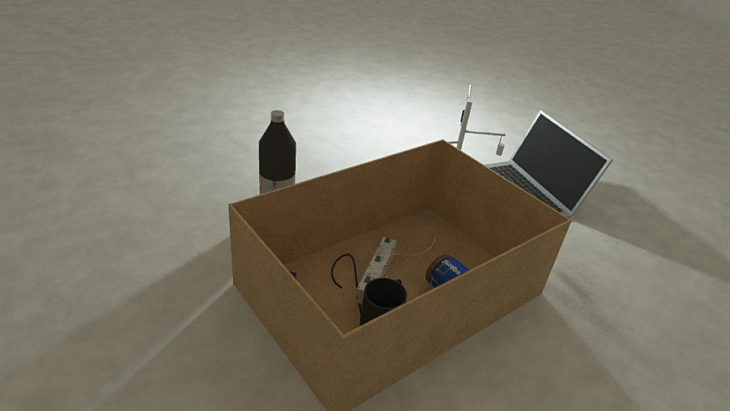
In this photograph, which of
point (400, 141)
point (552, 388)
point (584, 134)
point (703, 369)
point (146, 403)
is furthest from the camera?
point (584, 134)

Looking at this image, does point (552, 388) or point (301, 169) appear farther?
point (301, 169)

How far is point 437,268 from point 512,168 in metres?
0.670

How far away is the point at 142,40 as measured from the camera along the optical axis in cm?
233.0

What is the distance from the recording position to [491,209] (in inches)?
51.09

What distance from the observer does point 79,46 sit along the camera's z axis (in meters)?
2.198

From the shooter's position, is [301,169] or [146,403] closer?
[146,403]

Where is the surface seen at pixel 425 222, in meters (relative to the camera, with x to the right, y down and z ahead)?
(0.166, 0.046, 1.433)

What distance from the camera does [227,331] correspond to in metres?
1.067

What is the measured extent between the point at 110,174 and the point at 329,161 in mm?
630

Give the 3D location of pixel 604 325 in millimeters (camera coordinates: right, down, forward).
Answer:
(540, 271, 1186)

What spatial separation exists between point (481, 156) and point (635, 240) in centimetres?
54.3

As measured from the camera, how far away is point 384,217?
138.6cm

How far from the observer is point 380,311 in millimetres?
1025

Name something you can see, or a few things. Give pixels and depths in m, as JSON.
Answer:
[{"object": "laptop", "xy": [554, 165], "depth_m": 1.587}, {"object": "box", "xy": [377, 265], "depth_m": 1.201}]

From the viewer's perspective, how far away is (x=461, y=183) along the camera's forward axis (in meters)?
1.356

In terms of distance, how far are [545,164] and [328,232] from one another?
752mm

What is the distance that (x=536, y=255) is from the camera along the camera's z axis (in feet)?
3.632
